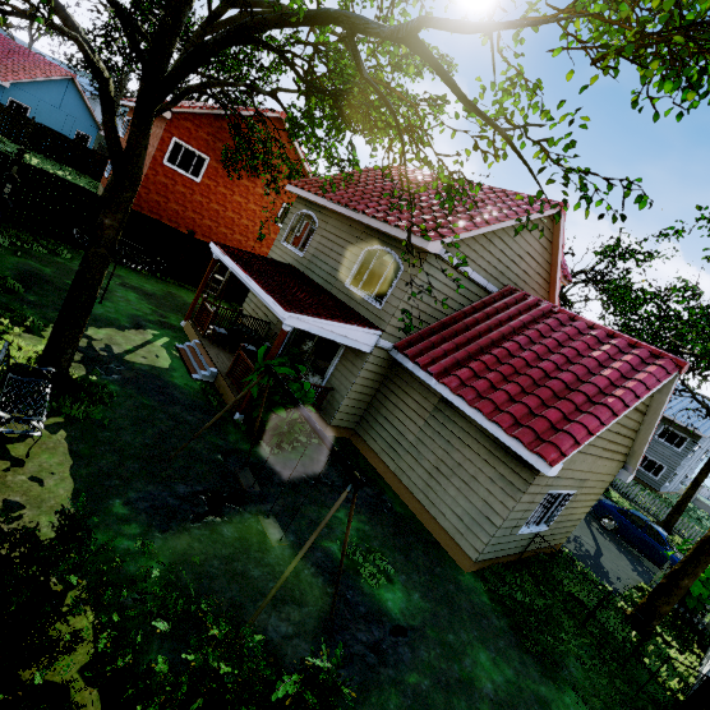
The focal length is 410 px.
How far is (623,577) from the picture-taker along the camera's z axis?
48.6 feet

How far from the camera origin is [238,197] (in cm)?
2311

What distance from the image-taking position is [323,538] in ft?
26.5

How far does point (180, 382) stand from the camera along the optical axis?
10580 millimetres

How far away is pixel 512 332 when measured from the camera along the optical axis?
11934 mm

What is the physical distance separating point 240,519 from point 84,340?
6.31m

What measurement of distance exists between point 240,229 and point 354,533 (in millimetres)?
20267

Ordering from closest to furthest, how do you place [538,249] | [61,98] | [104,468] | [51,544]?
[51,544] < [104,468] < [538,249] < [61,98]

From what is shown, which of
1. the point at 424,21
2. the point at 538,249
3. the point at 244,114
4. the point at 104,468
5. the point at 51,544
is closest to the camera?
the point at 51,544

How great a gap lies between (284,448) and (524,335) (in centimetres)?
727

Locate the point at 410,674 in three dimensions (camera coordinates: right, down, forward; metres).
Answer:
(0.81, 4.74, 6.25)

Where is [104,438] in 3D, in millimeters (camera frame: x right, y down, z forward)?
(-4563, 1510, 7272)

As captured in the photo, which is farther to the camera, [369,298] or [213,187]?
[213,187]

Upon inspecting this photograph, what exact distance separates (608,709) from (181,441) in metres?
9.63

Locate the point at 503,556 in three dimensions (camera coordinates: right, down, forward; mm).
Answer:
(3772, 5105, 10750)

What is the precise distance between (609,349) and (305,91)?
9.46 meters

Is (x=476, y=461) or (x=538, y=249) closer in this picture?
(x=476, y=461)

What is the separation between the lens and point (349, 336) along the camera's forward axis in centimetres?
1102

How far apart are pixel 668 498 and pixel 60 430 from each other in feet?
155

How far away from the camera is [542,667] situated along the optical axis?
26.4 ft

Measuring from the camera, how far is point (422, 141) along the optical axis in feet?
18.7

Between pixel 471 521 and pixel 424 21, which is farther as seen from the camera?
pixel 471 521

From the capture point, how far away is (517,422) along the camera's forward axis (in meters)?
9.42
